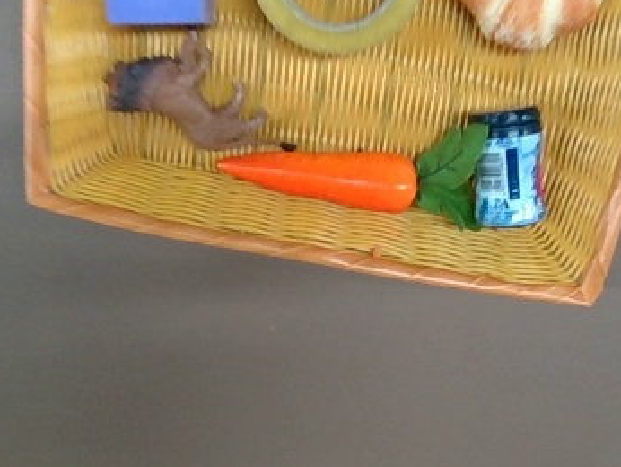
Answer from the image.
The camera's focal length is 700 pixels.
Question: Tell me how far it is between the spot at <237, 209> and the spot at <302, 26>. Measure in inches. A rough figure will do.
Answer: 5 inches

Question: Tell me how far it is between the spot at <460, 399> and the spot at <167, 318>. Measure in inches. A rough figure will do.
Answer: 10 inches

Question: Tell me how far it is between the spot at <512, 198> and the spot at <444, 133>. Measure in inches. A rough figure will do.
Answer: 3 inches

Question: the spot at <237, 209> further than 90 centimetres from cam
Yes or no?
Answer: no

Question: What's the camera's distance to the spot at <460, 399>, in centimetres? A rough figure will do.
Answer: 55 centimetres

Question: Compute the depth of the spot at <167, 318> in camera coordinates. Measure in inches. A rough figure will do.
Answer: 22 inches

